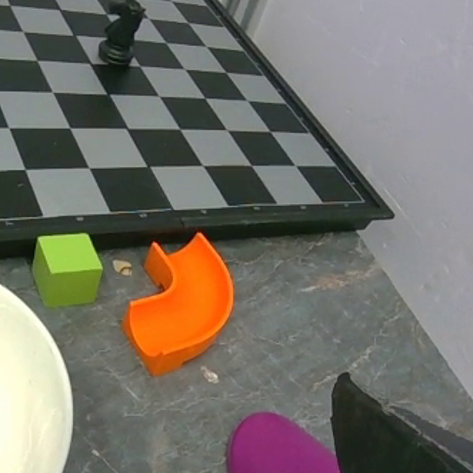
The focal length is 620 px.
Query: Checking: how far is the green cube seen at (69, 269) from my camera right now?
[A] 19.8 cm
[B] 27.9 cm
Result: B
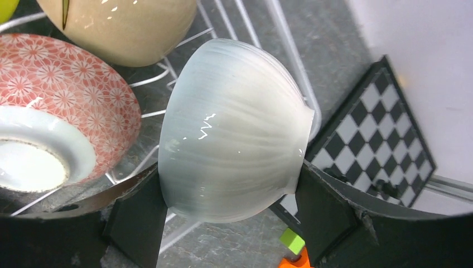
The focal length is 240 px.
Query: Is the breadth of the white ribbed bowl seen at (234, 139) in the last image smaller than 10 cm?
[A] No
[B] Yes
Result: B
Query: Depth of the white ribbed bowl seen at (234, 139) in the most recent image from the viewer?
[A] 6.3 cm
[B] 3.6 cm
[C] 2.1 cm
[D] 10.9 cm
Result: D
